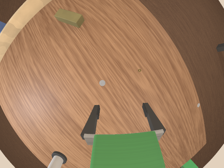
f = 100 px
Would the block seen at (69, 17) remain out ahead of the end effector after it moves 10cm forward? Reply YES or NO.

YES

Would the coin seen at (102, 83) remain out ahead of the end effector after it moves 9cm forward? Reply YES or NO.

YES

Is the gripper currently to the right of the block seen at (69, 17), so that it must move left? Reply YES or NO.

YES

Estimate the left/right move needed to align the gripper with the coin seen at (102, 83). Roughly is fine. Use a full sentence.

To line the gripper up with the coin seen at (102, 83), it needs to move 5cm to the left.

